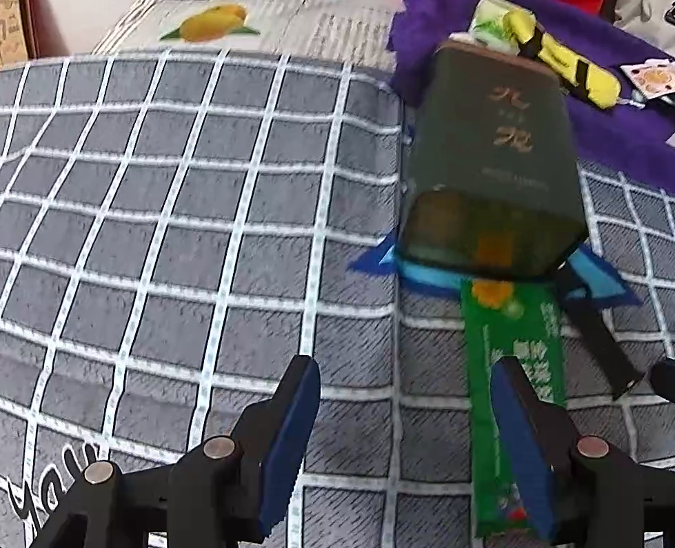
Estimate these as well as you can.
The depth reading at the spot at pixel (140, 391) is 17.1 centimeters.
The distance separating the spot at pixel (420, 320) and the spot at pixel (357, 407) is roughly 5.4 centimeters.
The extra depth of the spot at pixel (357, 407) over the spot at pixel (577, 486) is 10.8 centimeters.
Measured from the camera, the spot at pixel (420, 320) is 19.8 centimeters away.
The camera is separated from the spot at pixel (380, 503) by 14.9 centimeters.
